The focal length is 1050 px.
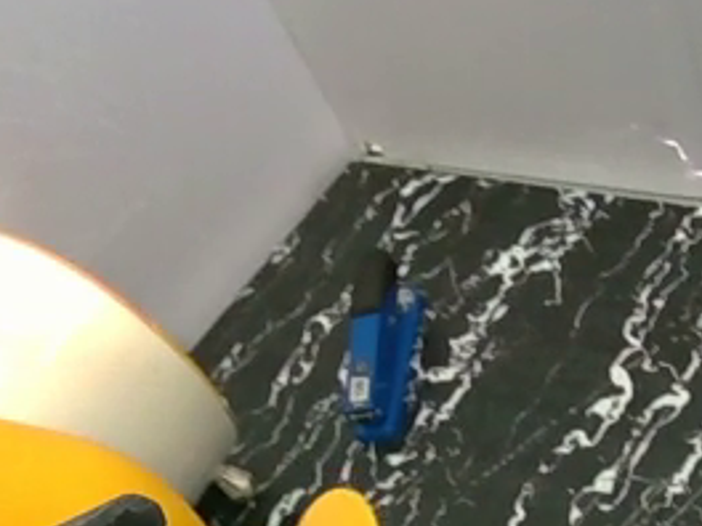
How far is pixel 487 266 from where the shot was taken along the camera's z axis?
0.842 m

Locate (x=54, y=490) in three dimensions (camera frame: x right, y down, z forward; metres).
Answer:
(-0.102, 0.079, 0.376)

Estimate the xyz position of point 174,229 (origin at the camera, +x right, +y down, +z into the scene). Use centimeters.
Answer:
(-14.8, -2.6, 94.3)

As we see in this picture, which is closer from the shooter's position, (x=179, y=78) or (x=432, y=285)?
(x=432, y=285)

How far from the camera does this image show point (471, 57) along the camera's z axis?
0.880 meters

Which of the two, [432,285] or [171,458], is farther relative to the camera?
[432,285]

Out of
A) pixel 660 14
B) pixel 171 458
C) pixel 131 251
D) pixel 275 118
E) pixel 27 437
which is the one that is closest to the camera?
pixel 27 437

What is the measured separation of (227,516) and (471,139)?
0.399 meters

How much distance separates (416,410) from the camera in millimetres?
760

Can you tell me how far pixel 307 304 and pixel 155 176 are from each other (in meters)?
0.163

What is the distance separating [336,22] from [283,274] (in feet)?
0.734

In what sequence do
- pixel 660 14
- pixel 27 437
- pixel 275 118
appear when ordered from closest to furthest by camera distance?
1. pixel 27 437
2. pixel 660 14
3. pixel 275 118

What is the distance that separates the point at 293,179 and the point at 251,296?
0.133m

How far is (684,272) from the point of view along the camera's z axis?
2.435ft

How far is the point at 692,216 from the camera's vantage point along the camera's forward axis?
780 mm

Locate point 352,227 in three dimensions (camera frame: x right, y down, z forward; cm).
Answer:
(0.3, -3.1, 96.2)

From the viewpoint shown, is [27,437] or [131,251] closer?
[27,437]

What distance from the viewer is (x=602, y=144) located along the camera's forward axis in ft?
2.797

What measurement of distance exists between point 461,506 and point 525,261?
0.230 meters

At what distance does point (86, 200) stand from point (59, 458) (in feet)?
1.700

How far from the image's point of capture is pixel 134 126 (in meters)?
0.905

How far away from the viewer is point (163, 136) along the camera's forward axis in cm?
92.4

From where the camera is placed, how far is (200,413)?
2.253 feet
